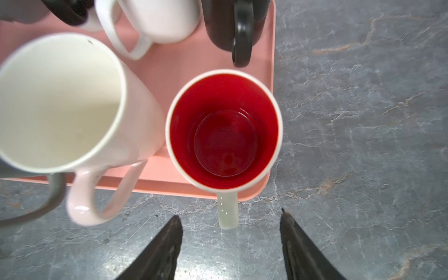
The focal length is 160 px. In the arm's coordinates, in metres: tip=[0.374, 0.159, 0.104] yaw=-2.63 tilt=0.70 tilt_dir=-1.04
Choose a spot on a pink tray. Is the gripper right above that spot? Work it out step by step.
Pink tray: at (169, 72)
Going straight down, the gripper lands at: (228, 214)
Gap right in the image ≈ -0.077 m
Gap up in the image ≈ 0.150 m
Image right, in the arm's axes = (cos(yaw), sin(yaw)) = (cos(-2.63), sin(-2.63)) = (-0.872, -0.490)
Image up, in the arm's axes = (-sin(yaw), cos(yaw)) = (0.490, -0.872)
Move = gap right * image right + gap up * image up = -0.077 * (-0.872, -0.490) + 0.150 * (0.490, -0.872) = (0.141, -0.093) m
New position = tip + move = (0.374, 0.159) + (0.141, -0.093) = (0.515, 0.066) m
Distance to move = sqrt(0.141^2 + (-0.093)^2) = 0.169 m
Lined up (within 0.02 m)? 0.169 >= 0.02, so no
